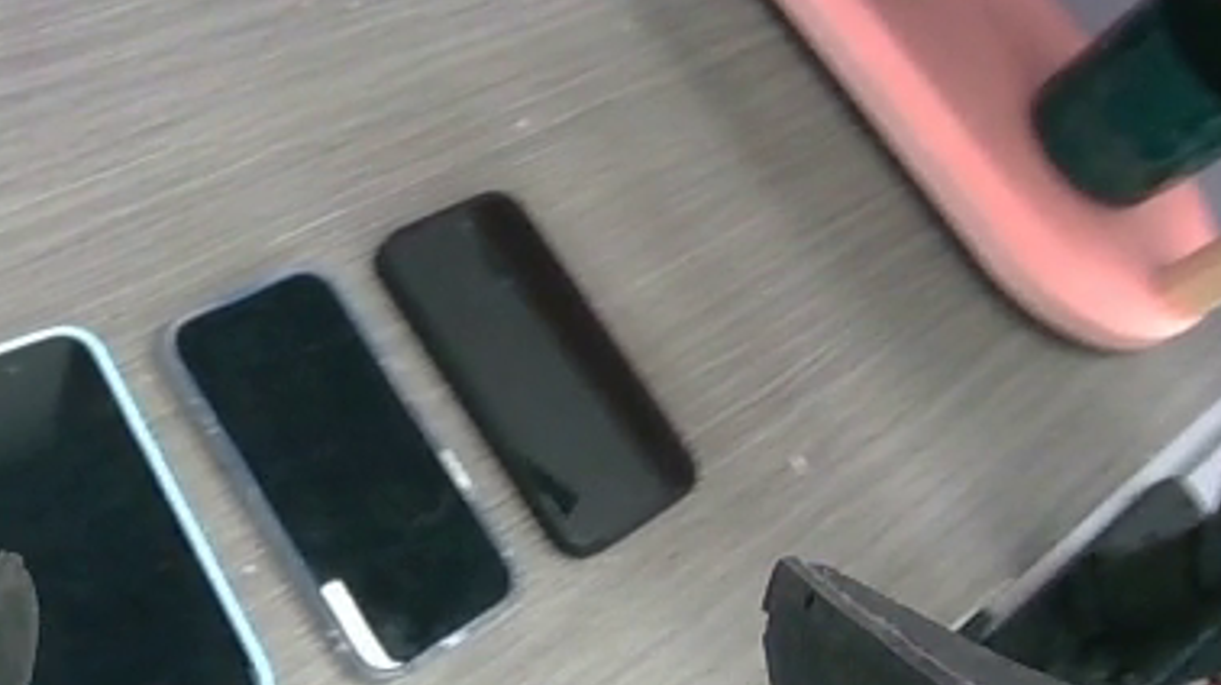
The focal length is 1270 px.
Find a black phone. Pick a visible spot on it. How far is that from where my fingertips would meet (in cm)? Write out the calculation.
Where the fingertips would meet: pixel (397, 586), depth ≈ 14.9 cm
Black phone: pixel (511, 334), depth ≈ 51.1 cm
Forward = object depth − fingertip depth = 51.1 − 14.9 = 36.2 cm
Right of the fingertips ≈ 3.8 cm
Down from the fingertips ≈ -5.7 cm
Total distance = √(forward² + right² + down²) = √(36.2² + 3.8² + (-5.7)²) = 36.8 cm
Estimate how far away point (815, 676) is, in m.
0.133
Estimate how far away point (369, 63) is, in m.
0.549
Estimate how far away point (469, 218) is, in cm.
52.8
